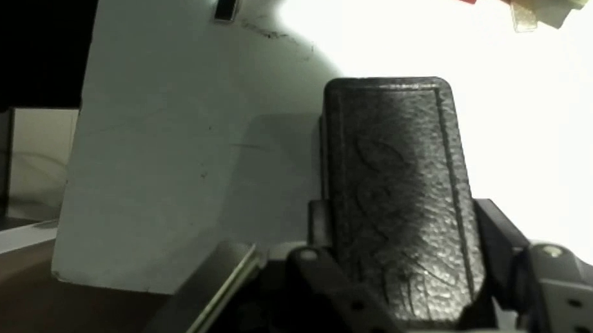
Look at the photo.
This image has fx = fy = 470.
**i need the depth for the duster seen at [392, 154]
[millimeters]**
167mm

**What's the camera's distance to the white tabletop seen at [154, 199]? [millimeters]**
234mm

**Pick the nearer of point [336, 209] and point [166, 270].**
point [336, 209]

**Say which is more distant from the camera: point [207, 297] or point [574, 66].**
point [574, 66]

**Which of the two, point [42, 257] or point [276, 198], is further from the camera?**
point [42, 257]

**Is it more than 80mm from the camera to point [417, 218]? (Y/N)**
Y

